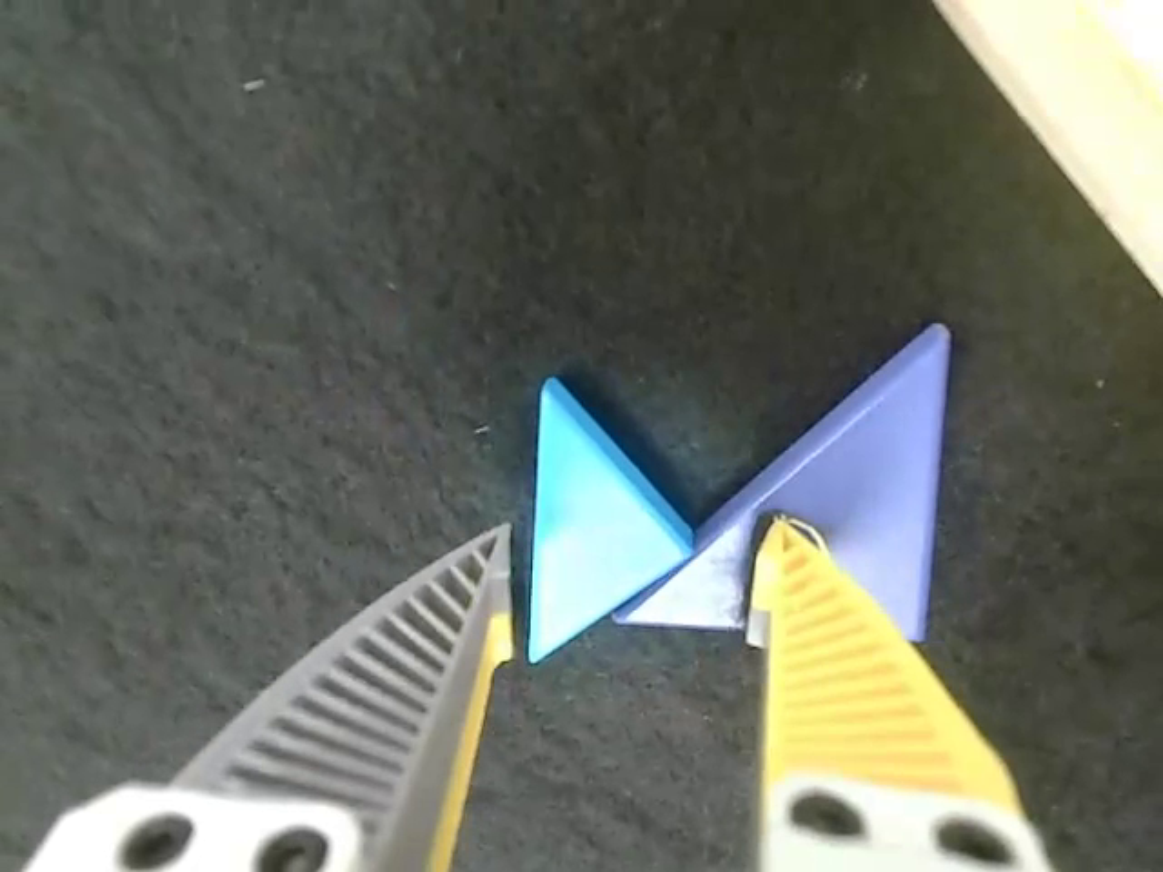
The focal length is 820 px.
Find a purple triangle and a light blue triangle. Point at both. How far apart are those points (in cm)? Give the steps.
Purple triangle: at (873, 480), depth: about 11.4 cm
Light blue triangle: at (591, 518), depth: about 12.0 cm
Offset in the image plane: about 3.9 cm
Depth offset = 12.0 - 11.4 = 0.6 cm
Total distance = sqrt(offset in the image plane^2 + depth offset^2) = sqrt(3.9^2 + 0.6^2) = 3.9 cm
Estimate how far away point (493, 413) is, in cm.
12.3
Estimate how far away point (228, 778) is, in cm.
7.9
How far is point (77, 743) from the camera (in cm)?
16.2
